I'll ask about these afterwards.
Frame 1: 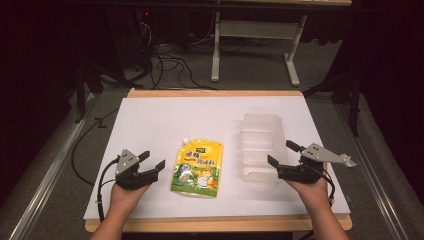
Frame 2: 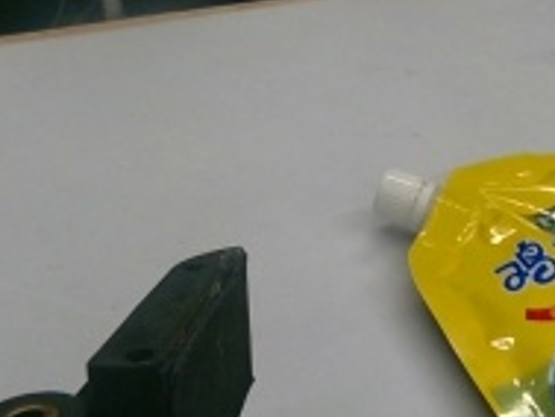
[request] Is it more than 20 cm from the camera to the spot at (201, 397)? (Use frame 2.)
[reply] No.
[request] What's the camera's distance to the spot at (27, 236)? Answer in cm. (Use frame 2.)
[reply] Around 32.3 cm.
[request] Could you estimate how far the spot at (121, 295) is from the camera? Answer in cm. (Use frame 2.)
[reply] Around 28.7 cm.
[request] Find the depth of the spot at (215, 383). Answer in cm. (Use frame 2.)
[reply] Around 8.5 cm.
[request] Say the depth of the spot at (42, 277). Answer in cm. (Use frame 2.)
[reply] Around 30.1 cm.
